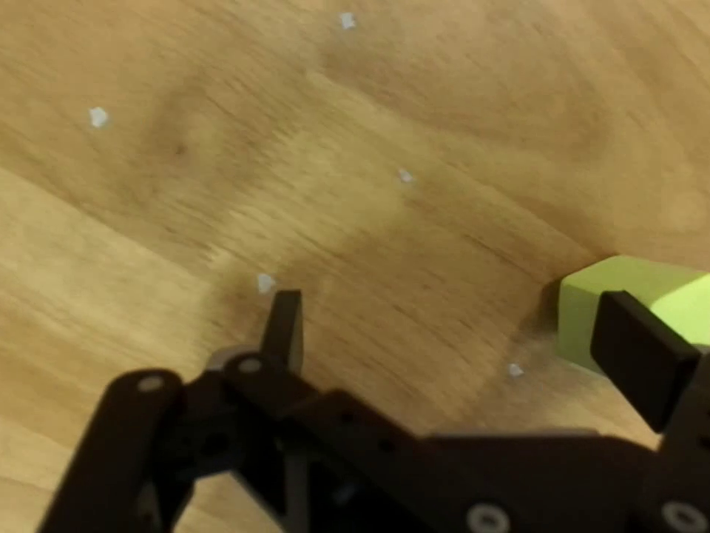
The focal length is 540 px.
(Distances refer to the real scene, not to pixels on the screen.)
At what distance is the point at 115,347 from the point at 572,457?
147mm

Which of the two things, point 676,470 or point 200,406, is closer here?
point 676,470

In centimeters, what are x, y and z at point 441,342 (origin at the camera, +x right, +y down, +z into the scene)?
(3.0, 2.6, 18.8)

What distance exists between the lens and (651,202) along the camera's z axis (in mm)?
183

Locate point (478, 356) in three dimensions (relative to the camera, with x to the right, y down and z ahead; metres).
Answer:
(0.043, 0.032, 0.190)

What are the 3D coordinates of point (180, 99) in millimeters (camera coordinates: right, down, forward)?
(-53, -51, 166)

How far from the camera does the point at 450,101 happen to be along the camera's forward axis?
0.563 ft

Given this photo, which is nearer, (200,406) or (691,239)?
(200,406)

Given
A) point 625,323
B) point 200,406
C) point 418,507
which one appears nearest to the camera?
point 418,507

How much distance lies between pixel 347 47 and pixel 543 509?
13.8 cm

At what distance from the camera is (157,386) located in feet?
0.34

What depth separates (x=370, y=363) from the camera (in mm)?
188

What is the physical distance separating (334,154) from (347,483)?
0.372 ft

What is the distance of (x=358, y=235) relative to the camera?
17.8cm

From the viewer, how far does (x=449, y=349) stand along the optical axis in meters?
0.19

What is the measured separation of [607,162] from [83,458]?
0.557ft

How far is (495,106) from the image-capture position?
17.3 cm

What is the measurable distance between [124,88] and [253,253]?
63mm

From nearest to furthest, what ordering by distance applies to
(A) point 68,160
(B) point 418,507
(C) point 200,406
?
(B) point 418,507, (C) point 200,406, (A) point 68,160

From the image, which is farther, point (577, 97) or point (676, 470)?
point (577, 97)

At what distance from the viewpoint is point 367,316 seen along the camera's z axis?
7.26 inches

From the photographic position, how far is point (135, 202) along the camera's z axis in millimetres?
172

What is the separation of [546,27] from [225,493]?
19.0 centimetres
